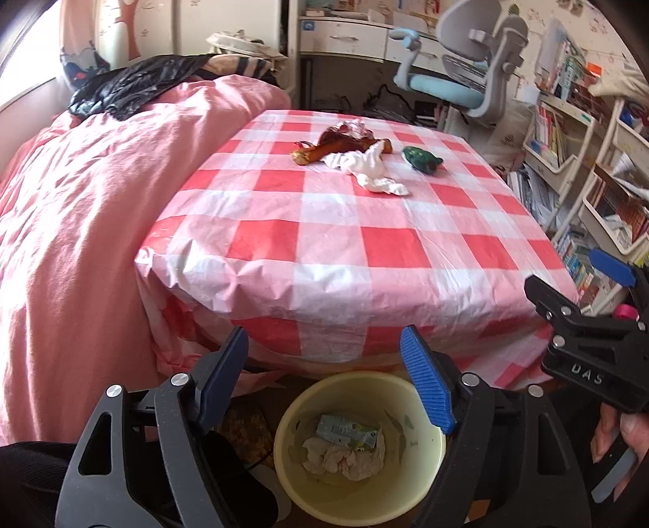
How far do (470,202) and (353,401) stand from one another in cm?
35.6

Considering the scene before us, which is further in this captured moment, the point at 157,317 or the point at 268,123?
the point at 268,123

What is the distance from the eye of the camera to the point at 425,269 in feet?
0.636

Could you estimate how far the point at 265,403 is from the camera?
41.6 centimetres

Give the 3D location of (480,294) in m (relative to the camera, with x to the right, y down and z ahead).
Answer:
(0.131, 0.025, 0.179)

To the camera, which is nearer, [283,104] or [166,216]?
[166,216]

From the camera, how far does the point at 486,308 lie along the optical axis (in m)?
0.176

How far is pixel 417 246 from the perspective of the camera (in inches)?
8.43

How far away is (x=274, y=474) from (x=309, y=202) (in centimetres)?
43.5

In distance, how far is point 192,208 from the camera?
0.741 feet

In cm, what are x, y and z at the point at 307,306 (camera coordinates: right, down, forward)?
(-1.1, 3.1, 18.0)

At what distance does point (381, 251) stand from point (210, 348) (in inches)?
8.41

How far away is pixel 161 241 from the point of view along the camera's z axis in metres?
0.190

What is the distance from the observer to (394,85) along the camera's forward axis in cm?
133.6

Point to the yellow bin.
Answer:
(292, 479)

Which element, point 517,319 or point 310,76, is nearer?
point 517,319

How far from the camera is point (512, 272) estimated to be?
0.647 feet

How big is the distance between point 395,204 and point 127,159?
0.344 m
